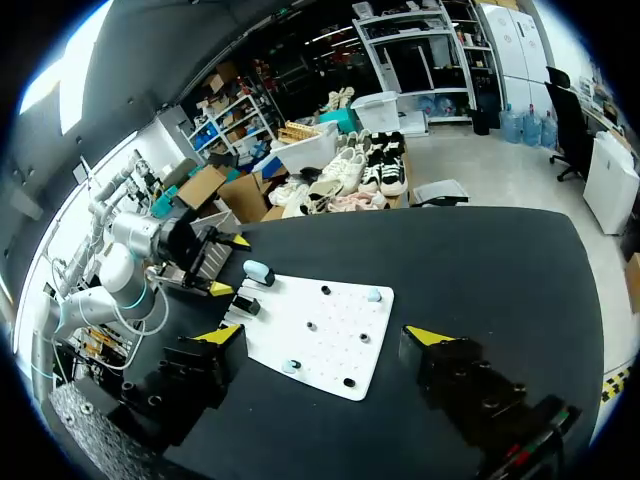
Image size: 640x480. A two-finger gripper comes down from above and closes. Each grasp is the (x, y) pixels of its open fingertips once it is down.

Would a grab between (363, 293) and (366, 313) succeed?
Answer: No

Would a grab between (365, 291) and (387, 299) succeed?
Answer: Yes

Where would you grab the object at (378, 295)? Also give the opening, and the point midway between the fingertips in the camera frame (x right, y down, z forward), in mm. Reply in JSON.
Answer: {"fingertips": [[357, 295], [393, 297]], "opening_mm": 52, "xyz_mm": [69, 62, 279]}

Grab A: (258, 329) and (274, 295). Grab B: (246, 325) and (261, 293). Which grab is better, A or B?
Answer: B

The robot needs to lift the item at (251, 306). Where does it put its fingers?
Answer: [[243, 320], [255, 296]]

